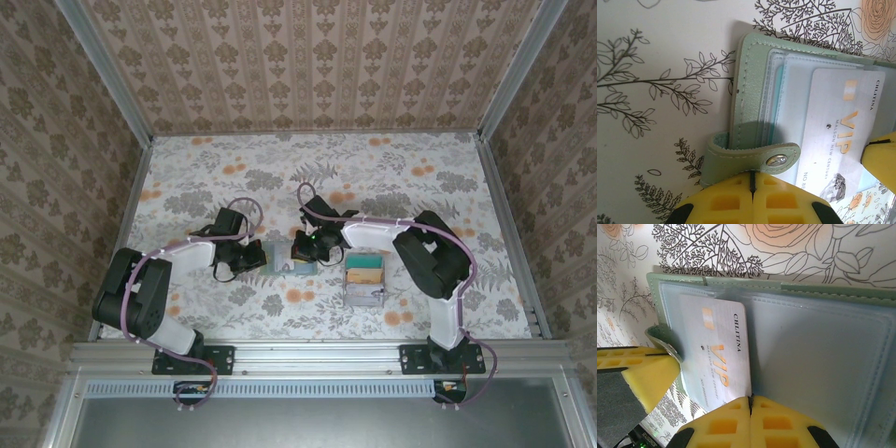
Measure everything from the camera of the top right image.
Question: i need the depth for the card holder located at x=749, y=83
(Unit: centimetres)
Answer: Around 7.7 cm.

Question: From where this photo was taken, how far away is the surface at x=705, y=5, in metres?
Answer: I'd estimate 0.066 m.

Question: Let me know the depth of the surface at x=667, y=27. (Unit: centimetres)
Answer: I'd say 6.2 cm.

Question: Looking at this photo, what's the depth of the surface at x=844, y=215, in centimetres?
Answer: Looks like 17.0 cm.

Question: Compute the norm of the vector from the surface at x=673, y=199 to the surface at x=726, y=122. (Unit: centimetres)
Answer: Best guess: 4.0 cm.

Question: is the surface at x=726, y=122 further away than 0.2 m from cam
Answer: nope

